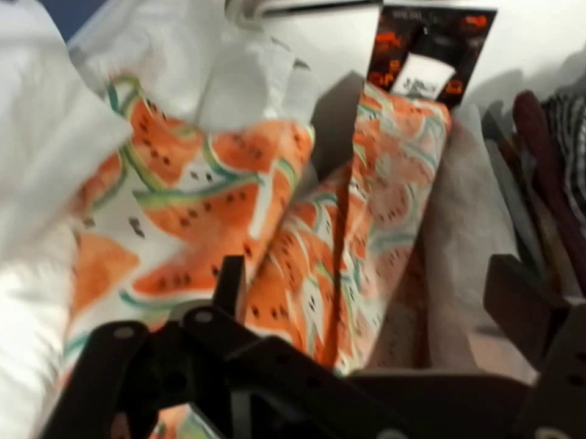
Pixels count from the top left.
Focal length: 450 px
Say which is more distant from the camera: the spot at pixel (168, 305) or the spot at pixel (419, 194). spot at pixel (419, 194)
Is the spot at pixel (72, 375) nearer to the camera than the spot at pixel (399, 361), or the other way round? spot at pixel (72, 375)
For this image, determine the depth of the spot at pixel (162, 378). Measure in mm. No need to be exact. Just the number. 112
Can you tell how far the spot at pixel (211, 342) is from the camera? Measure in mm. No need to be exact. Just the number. 105
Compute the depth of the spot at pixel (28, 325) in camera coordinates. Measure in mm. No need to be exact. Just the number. 190
